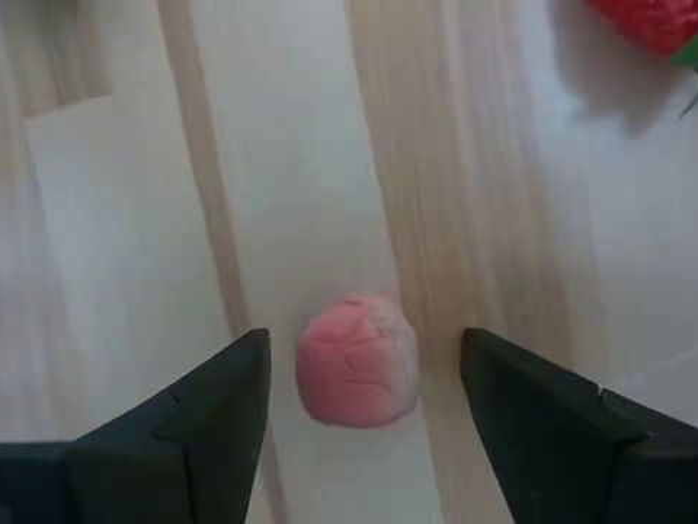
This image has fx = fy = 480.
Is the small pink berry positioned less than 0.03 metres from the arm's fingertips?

Yep

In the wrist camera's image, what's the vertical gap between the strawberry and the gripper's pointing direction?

0.066 metres up

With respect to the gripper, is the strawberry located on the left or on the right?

Right

